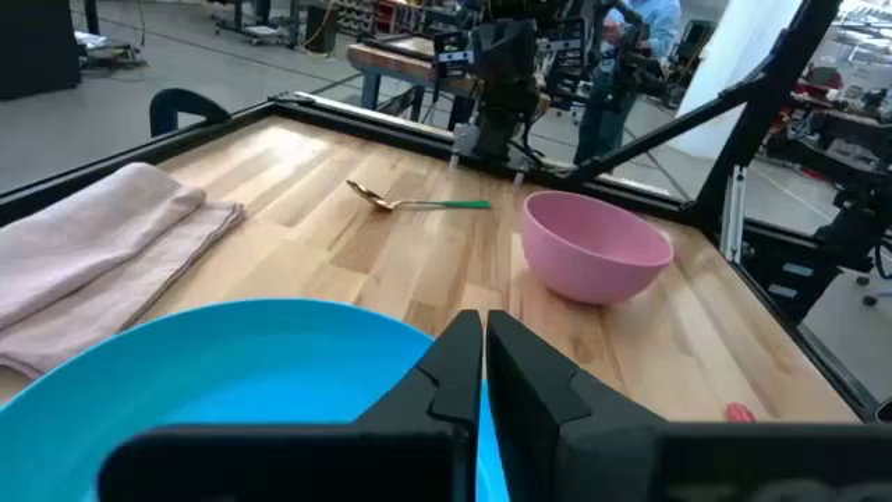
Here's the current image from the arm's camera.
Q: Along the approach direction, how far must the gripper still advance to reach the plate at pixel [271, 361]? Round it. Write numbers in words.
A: Six inches.
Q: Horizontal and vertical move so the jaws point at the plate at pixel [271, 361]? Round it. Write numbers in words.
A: Five inches left, four inches down.
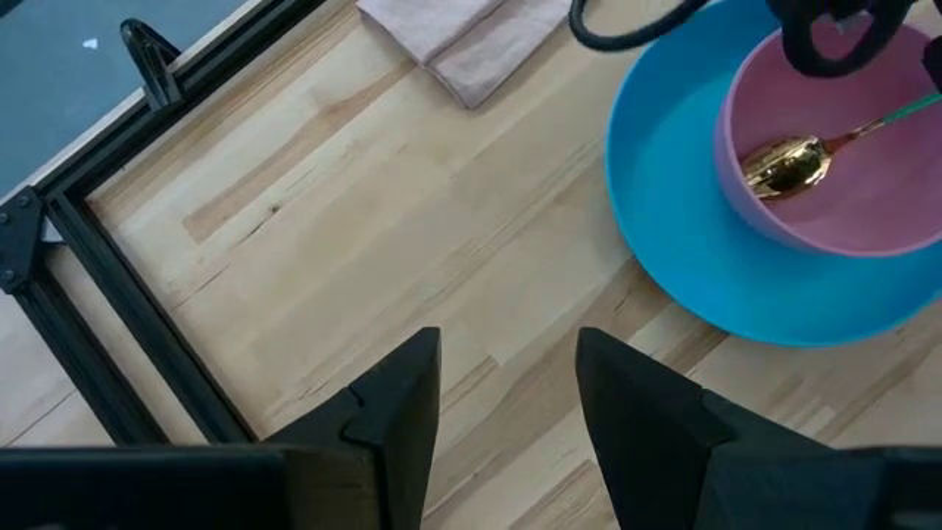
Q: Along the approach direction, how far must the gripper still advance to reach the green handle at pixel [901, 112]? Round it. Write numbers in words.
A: Nine inches.
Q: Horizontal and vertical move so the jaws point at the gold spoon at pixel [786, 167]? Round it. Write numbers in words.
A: Eight inches right, zero inches up.
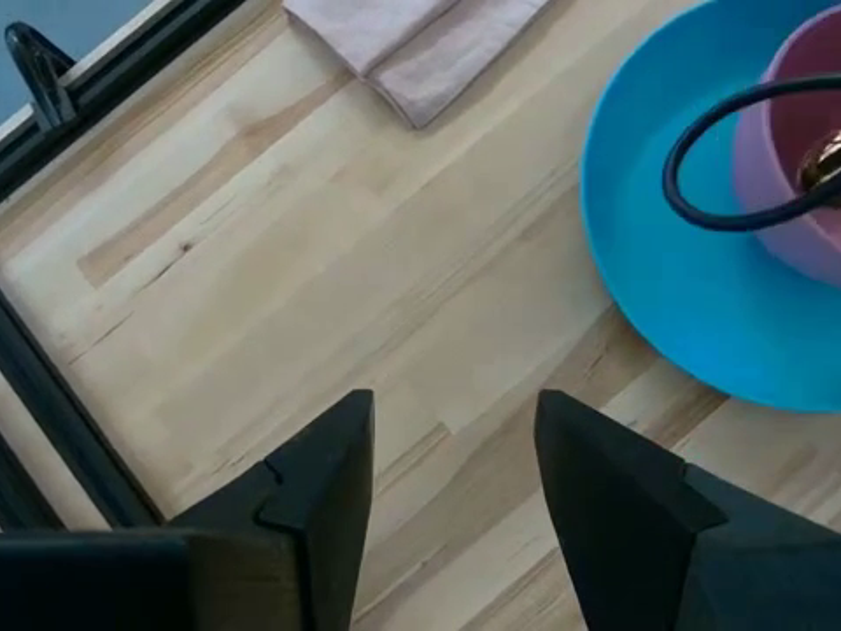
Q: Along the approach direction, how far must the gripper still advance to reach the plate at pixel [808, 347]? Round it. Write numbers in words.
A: Eight inches.
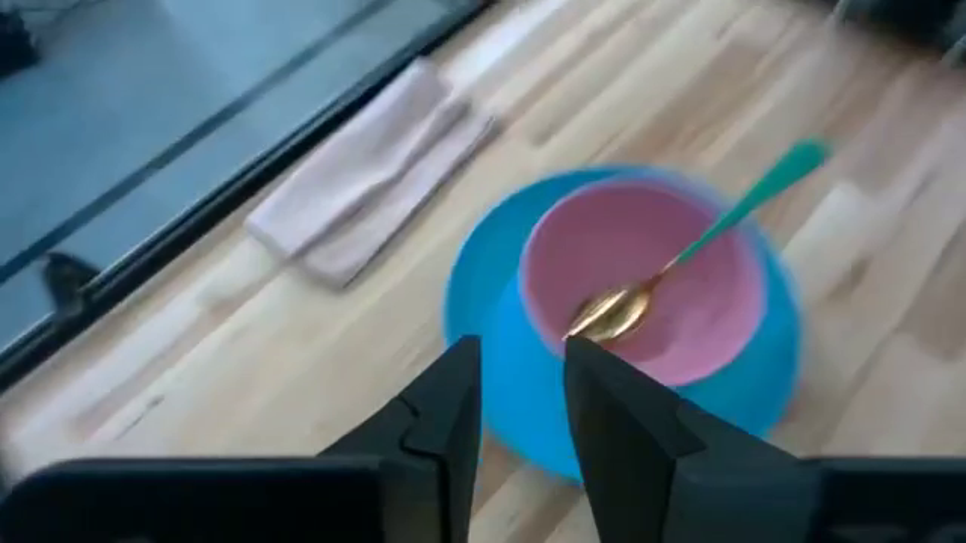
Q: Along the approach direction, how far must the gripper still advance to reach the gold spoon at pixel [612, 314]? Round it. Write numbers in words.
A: Nine inches.
